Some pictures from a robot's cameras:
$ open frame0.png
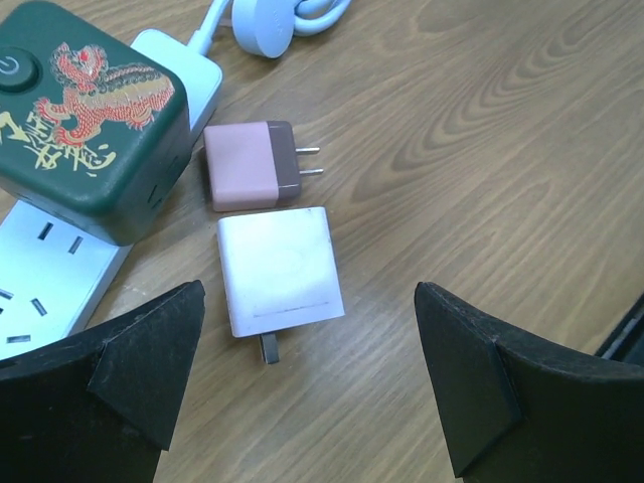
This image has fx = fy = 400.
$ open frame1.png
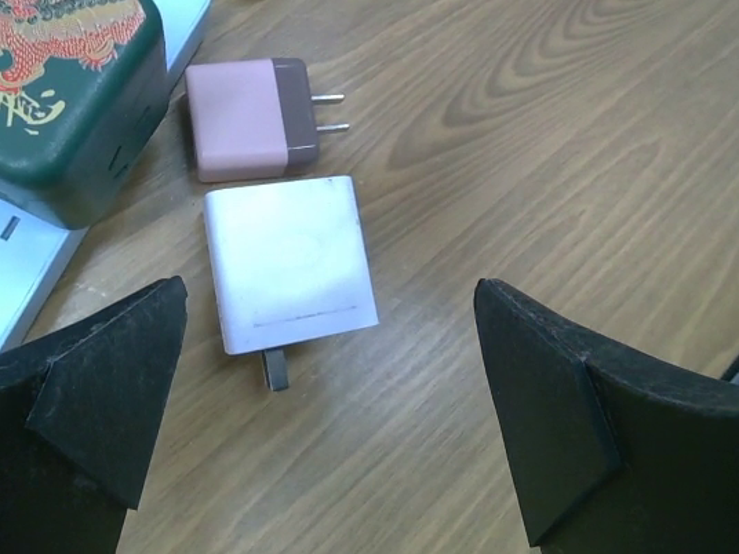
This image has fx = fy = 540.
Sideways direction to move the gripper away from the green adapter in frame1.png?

right

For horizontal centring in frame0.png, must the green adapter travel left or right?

right

